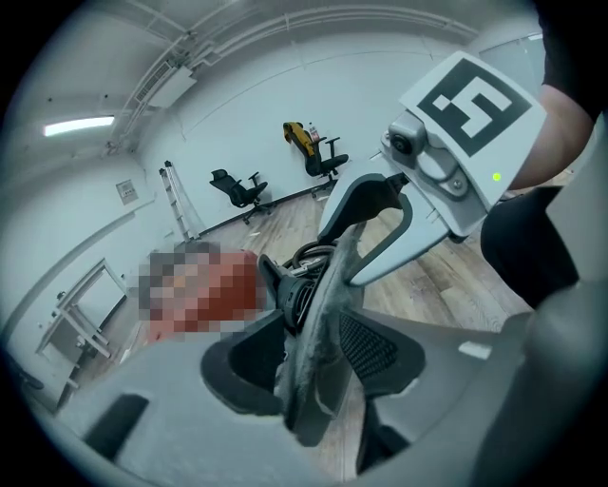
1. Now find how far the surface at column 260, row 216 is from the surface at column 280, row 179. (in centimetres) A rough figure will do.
Close to 80 centimetres.
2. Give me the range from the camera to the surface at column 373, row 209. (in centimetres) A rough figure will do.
Around 15 centimetres.
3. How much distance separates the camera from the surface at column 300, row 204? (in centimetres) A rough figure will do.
The camera is 216 centimetres from the surface at column 300, row 204.
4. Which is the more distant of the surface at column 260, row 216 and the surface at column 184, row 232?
That's the surface at column 184, row 232.
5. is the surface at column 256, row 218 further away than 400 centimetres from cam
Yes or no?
no
